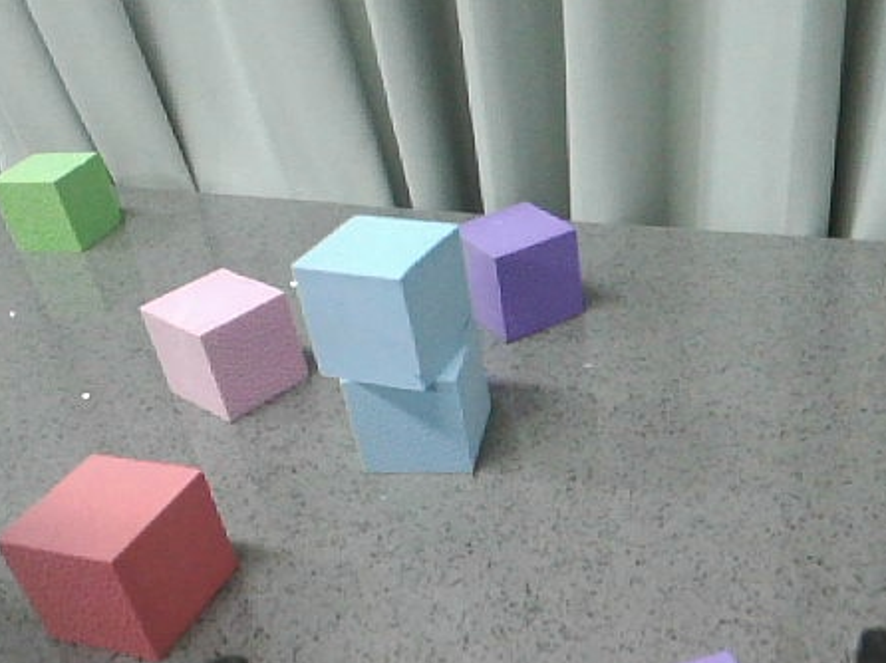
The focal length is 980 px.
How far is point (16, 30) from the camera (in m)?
0.851
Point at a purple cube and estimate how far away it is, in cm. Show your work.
Position in the image: (521, 249)
Opposite edges: (514, 206), (533, 332)
Span in pixels = √((533 - 514)² + (332 - 206)²) = 127 px
True span ≈ 8.3 cm
Depth = focal length × true span / span in pixels = 980 × 8.3 / 127 = 64.0 cm
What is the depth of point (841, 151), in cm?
69.5
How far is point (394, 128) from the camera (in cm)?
78.3
